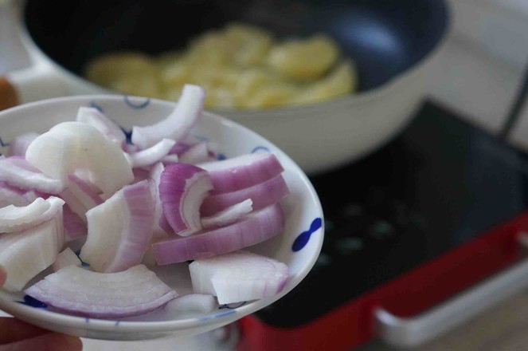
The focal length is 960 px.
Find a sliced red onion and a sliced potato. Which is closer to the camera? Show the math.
Sliced red onion: at (103, 292), depth ≈ 39.1 cm
Sliced potato: at (126, 73), depth ≈ 67.9 cm
Compare the depths: 39.1 < 67.9
Closer to the camera: sliced red onion
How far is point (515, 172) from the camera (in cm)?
65.5
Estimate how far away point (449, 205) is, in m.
0.62
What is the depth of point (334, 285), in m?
0.56
